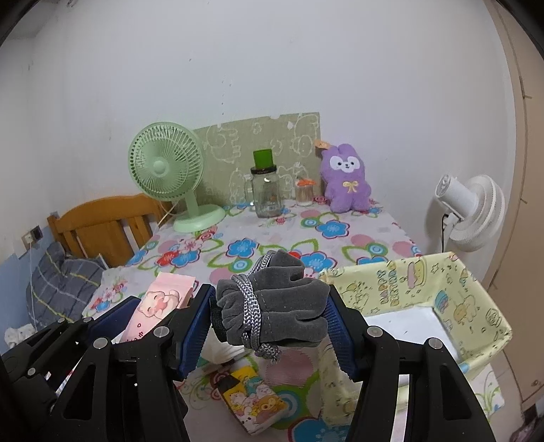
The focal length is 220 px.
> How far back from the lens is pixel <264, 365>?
I'd say 22.7 cm.
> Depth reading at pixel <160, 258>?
49.0 cm from the camera.
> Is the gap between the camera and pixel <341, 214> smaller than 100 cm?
yes
